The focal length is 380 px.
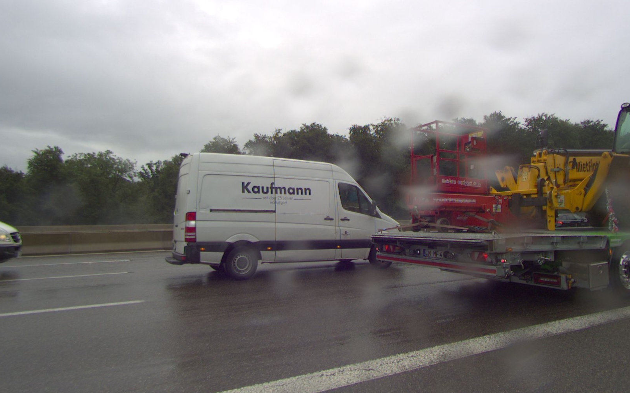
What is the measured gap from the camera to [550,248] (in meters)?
5.40

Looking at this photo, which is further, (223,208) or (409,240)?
(223,208)

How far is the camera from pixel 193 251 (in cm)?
755

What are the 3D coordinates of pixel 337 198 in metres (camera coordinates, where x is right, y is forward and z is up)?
(0.52, 9.12, -0.04)

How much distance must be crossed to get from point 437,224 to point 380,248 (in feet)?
3.41

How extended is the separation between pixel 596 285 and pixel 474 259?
93.3 inches

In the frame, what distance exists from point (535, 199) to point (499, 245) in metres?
1.85

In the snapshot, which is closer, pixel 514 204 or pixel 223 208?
pixel 514 204

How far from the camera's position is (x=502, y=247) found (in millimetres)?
4983

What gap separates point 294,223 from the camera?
28.2 feet

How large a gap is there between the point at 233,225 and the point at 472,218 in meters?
4.57

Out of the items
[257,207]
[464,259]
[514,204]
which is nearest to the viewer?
[464,259]

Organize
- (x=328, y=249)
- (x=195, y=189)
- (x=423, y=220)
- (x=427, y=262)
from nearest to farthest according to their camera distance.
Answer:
(x=427, y=262)
(x=423, y=220)
(x=195, y=189)
(x=328, y=249)

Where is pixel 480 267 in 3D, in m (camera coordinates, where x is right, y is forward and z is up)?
(2.04, 4.82, -0.85)

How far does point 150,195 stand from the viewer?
76.0m

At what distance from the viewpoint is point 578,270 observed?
570cm

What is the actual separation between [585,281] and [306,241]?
202 inches

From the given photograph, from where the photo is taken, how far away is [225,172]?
8.06m

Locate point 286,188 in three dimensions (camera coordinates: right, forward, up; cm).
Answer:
(-66, 862, 18)

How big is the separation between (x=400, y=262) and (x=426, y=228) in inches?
26.6

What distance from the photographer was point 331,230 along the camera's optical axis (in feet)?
29.6

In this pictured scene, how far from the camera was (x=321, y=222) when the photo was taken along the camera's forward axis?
894 cm
